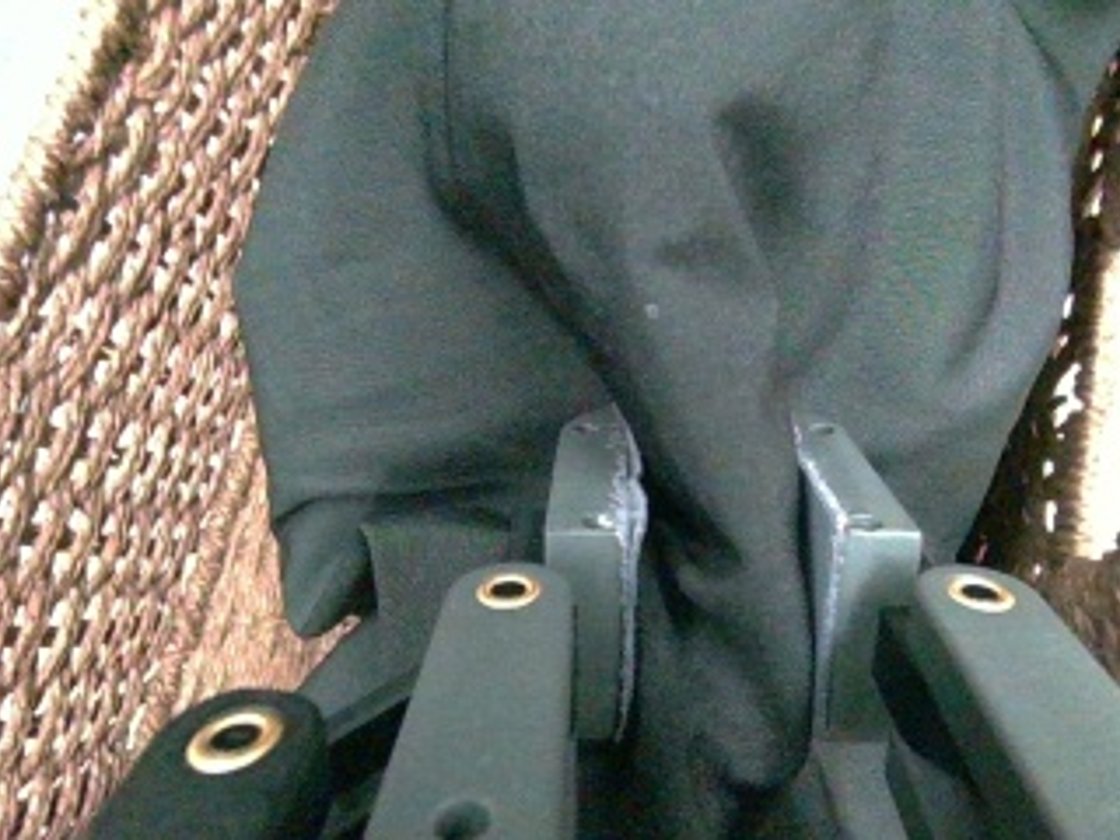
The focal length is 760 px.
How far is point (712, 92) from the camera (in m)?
0.080
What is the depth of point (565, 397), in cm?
11.4
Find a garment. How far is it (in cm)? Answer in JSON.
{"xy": [684, 208], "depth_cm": 8.0}
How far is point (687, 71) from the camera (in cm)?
8.0
